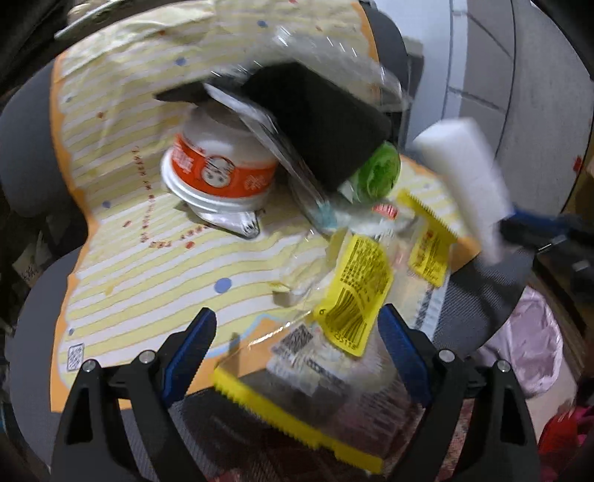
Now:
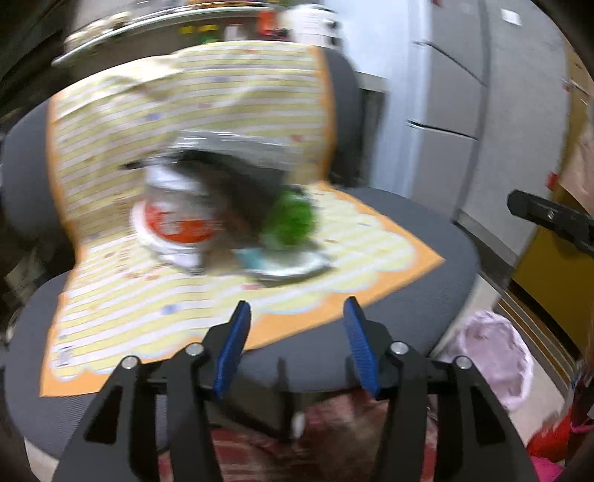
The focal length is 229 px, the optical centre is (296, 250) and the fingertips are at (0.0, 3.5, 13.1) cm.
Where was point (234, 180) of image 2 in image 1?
[313, 109]
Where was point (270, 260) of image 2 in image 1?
[349, 217]
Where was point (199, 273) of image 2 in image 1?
[254, 235]
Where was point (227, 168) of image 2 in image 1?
[309, 92]
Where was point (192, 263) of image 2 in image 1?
[244, 223]
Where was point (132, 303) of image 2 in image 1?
[164, 280]
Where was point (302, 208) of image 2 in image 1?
[389, 155]
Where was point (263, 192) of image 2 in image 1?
[370, 124]
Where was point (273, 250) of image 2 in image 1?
[351, 205]
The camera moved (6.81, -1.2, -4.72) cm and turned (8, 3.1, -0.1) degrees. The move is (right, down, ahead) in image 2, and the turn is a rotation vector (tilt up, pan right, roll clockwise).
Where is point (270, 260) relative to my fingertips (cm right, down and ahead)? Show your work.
Same point in image 1: (349, 217)
Lens distortion: small
Corrected for the turn = (349, 217) rotated by (-8, -3.1, 0.1) degrees = (336, 249)
Disparity in x = 336 - 270 = 66 px
Pixels from centre = 336 - 296 = 40 px
Depth = (focal length × move right - pixels from centre × move ahead) / disparity = (229 × 6.81 - 40 × (-4.72)) / 66 = (1559.49 - (-188.8)) / 66 = 1748.29 / 66 = 26.5 cm
Right of the camera = (x - centre x) × depth / focal length = (270 - 296) × 26.5 / 229 = -3.0 cm
Down from the camera = (y - centre y) × depth / focal length = (260 - 250) × 26.5 / 229 = 1.2 cm
Offset = (right, down, depth) - fingertips = (-3.0, 1.2, 26.5) - (0.0, 3.5, 13.1) = (-3.0, -2.3, 13.4) cm
Would the fingertips close on that exact spot? no
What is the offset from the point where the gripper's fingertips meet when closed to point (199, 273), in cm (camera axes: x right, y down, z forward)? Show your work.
Same point in image 1: (254, 235)
Lens distortion: too large to triangulate
Estimated depth ≈ 27.1 cm
Right of the camera ≈ -12.3 cm
Down from the camera ≈ 2.9 cm
Offset = (right, down, depth) - fingertips = (-12.3, 2.9, 27.1) - (0.0, 3.5, 13.1) = (-12.3, -0.6, 14.0) cm
Would the fingertips close on that exact spot? no
